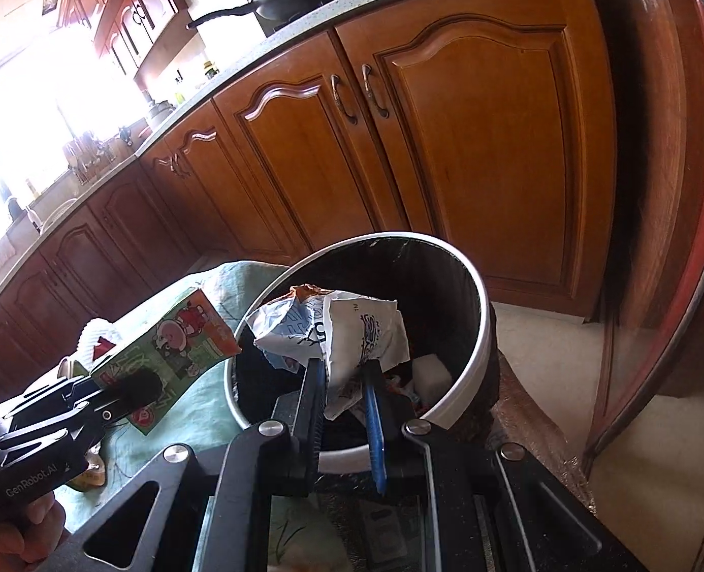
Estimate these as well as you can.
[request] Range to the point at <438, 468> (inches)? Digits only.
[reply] 2.4
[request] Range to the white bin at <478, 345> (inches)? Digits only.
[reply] 6.4
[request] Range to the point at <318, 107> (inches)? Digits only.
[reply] 23.2
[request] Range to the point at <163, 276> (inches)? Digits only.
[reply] 58.4
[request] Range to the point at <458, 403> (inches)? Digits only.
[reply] 6.1
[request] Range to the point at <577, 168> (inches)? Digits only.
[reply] 15.9
